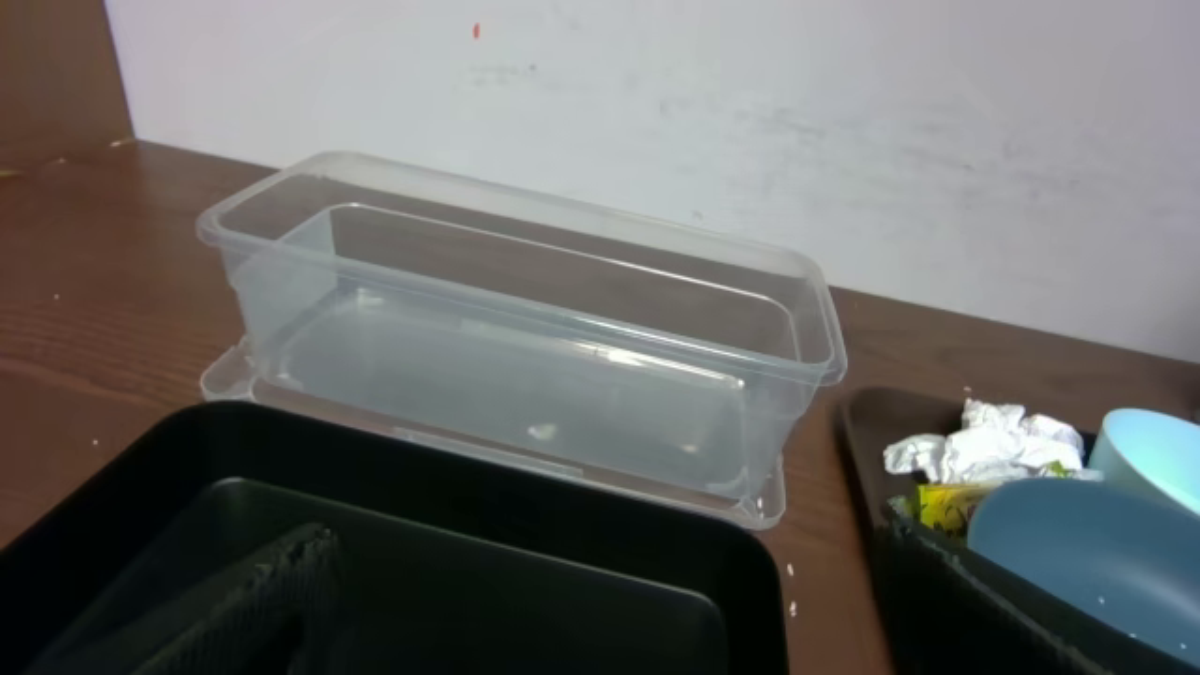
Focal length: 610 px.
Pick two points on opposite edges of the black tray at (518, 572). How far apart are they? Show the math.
True size ≈ 26.8 cm
Edge pixels: (21, 538), (752, 538)
Apparent size = 752 − 21 = 731 px
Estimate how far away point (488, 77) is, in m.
0.552
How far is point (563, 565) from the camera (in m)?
0.283
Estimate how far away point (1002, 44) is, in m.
0.493
